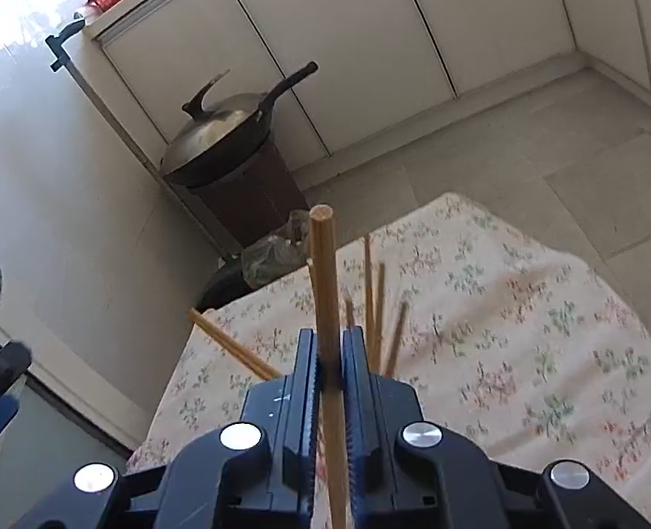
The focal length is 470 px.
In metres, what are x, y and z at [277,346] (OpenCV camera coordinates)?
(-0.061, 0.104, 0.595)

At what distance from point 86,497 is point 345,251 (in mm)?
609

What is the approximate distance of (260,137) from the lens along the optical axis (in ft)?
3.42

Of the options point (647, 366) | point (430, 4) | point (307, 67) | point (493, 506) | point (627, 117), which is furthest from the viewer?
point (430, 4)

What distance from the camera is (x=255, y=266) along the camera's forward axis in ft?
3.28

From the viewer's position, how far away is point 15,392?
0.48 meters

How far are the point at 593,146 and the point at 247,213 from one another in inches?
33.56

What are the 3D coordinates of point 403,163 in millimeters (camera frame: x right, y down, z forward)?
(220, -282, 1296)

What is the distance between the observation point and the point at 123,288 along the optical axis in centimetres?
92.2

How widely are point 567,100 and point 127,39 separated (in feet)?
3.99

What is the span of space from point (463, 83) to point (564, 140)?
34.5 cm

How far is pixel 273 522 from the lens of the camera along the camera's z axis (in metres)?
0.07

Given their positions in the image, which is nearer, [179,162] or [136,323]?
[136,323]

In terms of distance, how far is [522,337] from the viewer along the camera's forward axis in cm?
43.8

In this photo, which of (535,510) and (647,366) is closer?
(535,510)

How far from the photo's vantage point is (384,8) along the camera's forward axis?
1071 mm

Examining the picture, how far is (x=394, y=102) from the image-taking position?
124.7 centimetres

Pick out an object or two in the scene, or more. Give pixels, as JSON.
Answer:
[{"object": "wooden chopstick", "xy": [325, 334]}]
